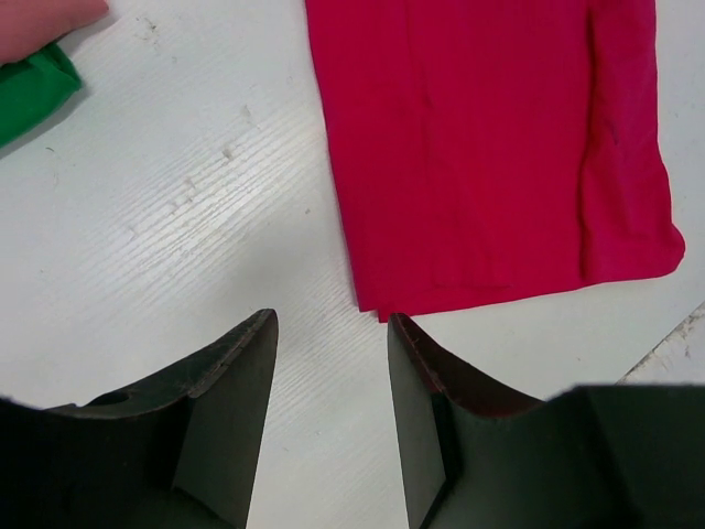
Input: From the camera's point of view, which is nearer: point <568, 208> or point <227, 189>?
Output: point <227, 189>
Input: In this picture, how far from the camera is point <274, 237> (mm)?
Output: 286 millimeters
Input: Give the depth of point <485, 77> relative to the camera. Report lengths in mm.
Output: 298 millimeters
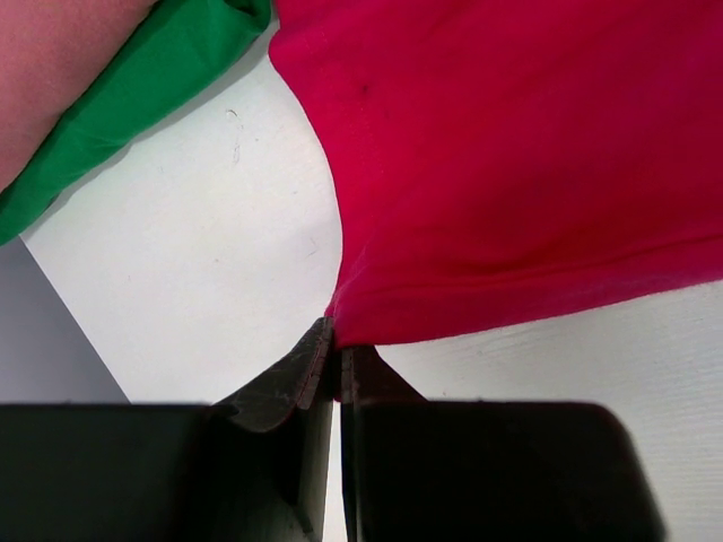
Input: From the camera's point of view, which is nearer: point <670, 114> or point <132, 85>?
Output: point <670, 114>
Input: In this picture, how far from the camera is point <313, 483> (mm)?
Output: 89 millimeters
Input: Give the depth of point <380, 53> relative to the camera. Report lengths in mm.
Output: 153 millimeters
